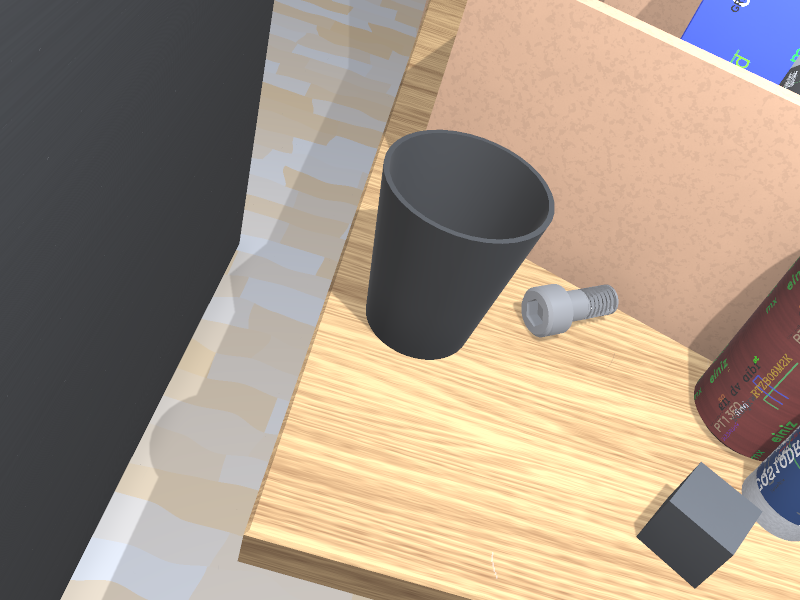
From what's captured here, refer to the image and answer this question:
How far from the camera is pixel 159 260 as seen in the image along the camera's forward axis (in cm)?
94.2

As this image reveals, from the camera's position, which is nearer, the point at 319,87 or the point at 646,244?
the point at 646,244

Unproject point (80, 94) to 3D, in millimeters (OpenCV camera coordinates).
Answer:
(-235, -151, 583)

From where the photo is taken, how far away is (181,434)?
45.53 inches

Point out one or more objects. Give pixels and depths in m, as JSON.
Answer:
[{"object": "bolt", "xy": [564, 307], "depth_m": 0.471}, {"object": "cube", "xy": [699, 525], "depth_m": 0.373}]

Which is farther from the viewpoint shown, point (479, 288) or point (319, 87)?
point (319, 87)

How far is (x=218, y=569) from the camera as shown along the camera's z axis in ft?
3.384

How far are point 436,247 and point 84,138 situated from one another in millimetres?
366

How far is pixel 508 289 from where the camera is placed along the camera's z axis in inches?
20.21

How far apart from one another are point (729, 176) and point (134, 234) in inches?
23.20

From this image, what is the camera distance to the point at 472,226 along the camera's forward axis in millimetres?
462

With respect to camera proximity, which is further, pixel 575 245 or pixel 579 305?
pixel 575 245

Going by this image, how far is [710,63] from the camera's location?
415 millimetres

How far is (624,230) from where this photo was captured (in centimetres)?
49.2

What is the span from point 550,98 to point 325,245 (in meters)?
1.077

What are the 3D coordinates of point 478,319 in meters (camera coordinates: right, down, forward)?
(0.043, 0.011, 0.437)

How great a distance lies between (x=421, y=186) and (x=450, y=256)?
8.0cm

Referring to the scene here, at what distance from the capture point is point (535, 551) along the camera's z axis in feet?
1.257
